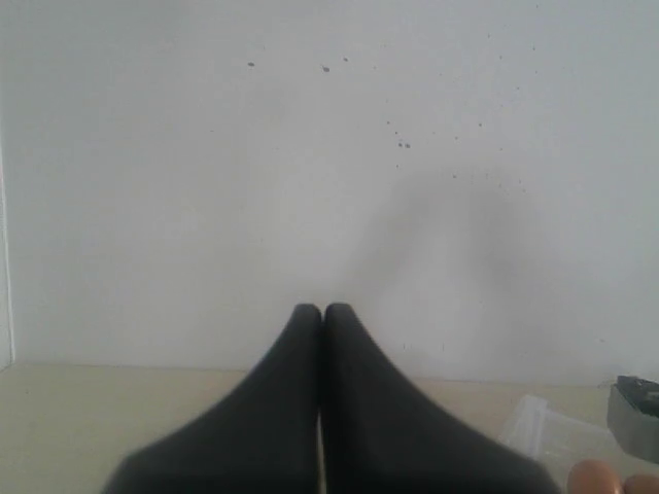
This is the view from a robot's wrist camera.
Q1. In this photo, does the pale wall @ x=206, y=155 lie less than 38 cm from the point the shot was taken from? Yes or no?
A1. No.

Q2. What is the Euclidean distance between the point at x=471, y=141 and the pale wall @ x=206, y=155? Tell me briefly.
A2. Going straight from the point at x=471, y=141 to the pale wall @ x=206, y=155 covers 33.5 cm.

Q3. Give the depth of the point at x=78, y=67 relative to the camera. Tell me briefly.
A3. The point at x=78, y=67 appears at a camera distance of 62.9 cm.

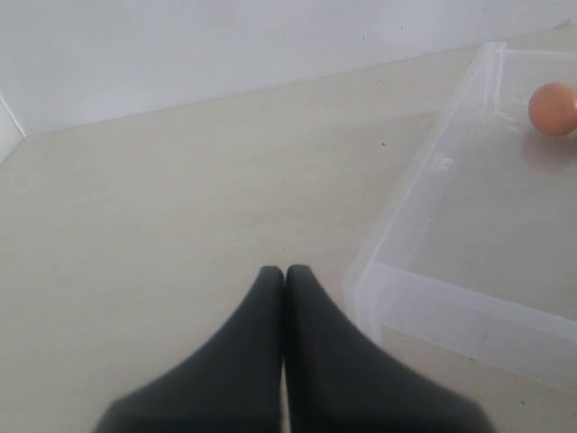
Q4. In this photo, does the point at x=380, y=265 lie less than 60 cm from the point the shot was taken from? Yes or no?
A4. Yes.

Q5. What is the Euclidean distance between the point at x=450, y=86 and the point at x=396, y=345? Tell me briefly.
A5. Going straight from the point at x=450, y=86 to the point at x=396, y=345 covers 36.5 cm.

Q6. Give the depth of the point at x=110, y=268 relative to the camera. Tell me briefly.
A6. The point at x=110, y=268 appears at a camera distance of 39.3 cm.

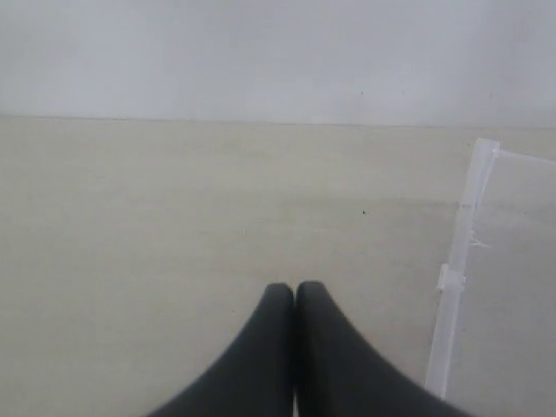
Q7. In this photo, does the point at x=32, y=91 lie less than 50 cm from the point the shot was taken from? Yes or no?
A7. No.

Q8. What is the Euclidean distance between the point at x=55, y=222 and the point at x=272, y=56? Tell me briefly.
A8. Going straight from the point at x=55, y=222 to the point at x=272, y=56 covers 28.6 cm.

Q9. Give the depth of the tabletop @ x=120, y=215 relative to the camera. Tell me briefly.
A9. The tabletop @ x=120, y=215 appears at a camera distance of 46.9 cm.

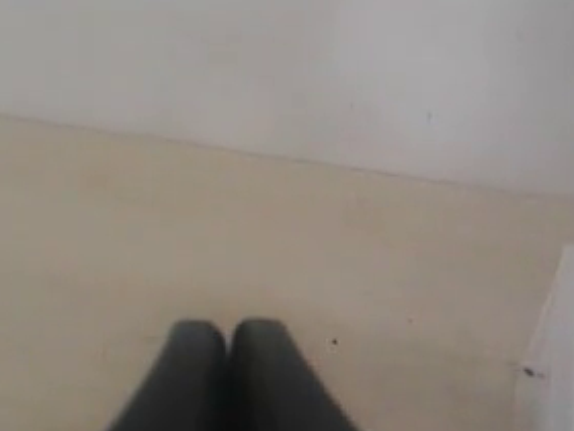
Q10. In this photo, does the box @ x=568, y=415 lie less than 91 cm from the point the shot was taken from? Yes or no?
A10. Yes.

Q11. What is the Euclidean distance between the box @ x=568, y=415 and the point at x=197, y=31? Tell me briefly.
A11. Going straight from the box @ x=568, y=415 to the point at x=197, y=31 covers 28.4 cm.

Q12. Give the depth of the point at x=556, y=124 relative to the camera. Tell me briefly.
A12. The point at x=556, y=124 appears at a camera distance of 58.3 cm.

